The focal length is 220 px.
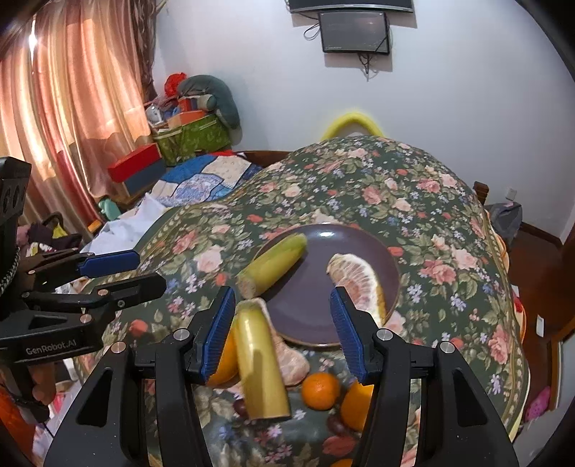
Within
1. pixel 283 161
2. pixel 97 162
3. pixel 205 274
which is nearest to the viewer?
pixel 205 274

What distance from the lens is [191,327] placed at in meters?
0.081

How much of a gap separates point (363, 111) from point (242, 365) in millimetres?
1455

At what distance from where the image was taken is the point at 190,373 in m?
0.061

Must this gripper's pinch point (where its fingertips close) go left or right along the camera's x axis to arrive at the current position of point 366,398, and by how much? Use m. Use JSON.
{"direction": "right", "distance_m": 0.065}

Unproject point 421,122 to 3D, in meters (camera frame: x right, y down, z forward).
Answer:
(0.859, -0.708, 1.027)

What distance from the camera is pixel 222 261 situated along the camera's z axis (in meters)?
0.321

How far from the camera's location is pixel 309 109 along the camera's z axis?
51.65 inches

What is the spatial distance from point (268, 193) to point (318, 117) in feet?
3.636

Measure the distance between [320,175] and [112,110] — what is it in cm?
170.8

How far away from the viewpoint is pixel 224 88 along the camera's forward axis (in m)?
1.327

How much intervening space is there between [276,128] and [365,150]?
1.170 m

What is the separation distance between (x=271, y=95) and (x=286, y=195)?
124.1cm

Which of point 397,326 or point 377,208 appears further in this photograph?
point 377,208

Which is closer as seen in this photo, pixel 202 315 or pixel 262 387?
pixel 202 315

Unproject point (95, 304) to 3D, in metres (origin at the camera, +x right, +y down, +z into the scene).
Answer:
(-0.101, 0.036, 0.085)

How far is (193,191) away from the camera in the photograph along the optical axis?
0.896m

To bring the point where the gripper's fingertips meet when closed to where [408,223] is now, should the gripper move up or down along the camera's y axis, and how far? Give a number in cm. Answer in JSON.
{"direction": "up", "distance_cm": 6.4}

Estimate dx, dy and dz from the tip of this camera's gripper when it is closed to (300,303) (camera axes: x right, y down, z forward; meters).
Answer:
(0.022, 0.042, 0.133)

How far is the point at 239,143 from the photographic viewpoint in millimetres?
1734

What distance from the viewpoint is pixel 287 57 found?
1.098 metres

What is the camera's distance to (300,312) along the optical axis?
0.251 m

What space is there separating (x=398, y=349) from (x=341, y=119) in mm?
1469

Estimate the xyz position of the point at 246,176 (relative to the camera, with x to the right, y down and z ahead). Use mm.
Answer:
(-156, -276, 964)

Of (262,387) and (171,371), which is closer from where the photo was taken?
(171,371)

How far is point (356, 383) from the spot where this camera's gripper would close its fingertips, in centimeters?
10.7

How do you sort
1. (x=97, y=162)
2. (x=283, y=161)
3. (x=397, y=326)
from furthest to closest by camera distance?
1. (x=97, y=162)
2. (x=283, y=161)
3. (x=397, y=326)
